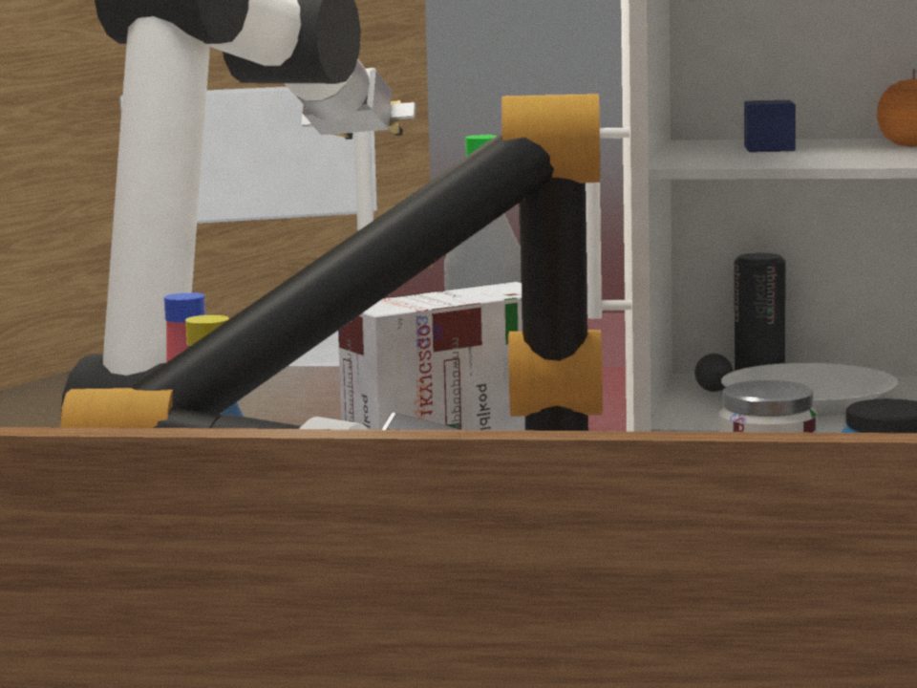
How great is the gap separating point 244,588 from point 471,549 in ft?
0.408

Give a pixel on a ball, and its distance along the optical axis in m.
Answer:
(712, 372), 2.257 m

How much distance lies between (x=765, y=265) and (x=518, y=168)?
2.641 ft

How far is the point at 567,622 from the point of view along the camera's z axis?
1.141m

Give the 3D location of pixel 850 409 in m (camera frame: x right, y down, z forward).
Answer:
(0.320, 0.053, 1.791)

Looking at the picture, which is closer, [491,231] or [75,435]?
[75,435]

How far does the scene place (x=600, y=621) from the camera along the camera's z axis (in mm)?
1139

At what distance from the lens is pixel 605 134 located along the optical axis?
176.4cm

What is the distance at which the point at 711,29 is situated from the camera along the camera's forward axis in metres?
2.296

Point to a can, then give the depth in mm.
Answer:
(759, 310), 2279 mm

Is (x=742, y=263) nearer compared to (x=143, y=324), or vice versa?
(x=143, y=324)

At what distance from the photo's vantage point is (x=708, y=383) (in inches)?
89.04

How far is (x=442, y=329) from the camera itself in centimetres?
168.2

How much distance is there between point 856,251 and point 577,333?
0.800m

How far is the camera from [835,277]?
7.616 ft

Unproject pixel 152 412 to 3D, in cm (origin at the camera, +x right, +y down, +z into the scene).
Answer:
(-19.4, 4.3, 138.9)

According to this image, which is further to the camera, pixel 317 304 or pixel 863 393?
pixel 863 393

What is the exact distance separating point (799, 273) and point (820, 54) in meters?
0.231

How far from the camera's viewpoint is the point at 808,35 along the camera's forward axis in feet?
7.473
